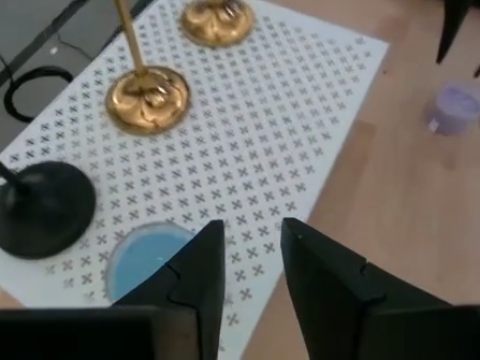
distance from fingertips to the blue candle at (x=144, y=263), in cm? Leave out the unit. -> 8.2
